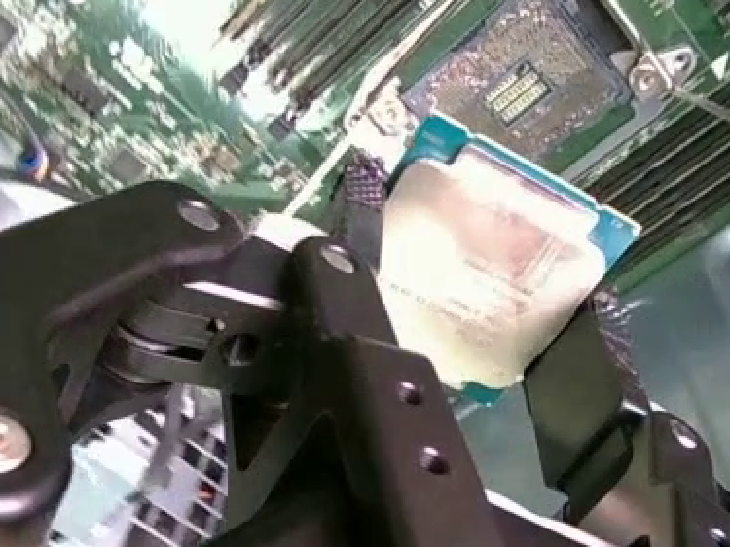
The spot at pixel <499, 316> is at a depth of 6 inches.
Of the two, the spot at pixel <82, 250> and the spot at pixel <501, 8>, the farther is the spot at pixel <501, 8>.
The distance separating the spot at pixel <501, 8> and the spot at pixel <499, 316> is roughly 5 inches.
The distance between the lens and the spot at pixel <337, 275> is 4 inches.
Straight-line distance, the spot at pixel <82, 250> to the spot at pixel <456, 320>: 3 inches.
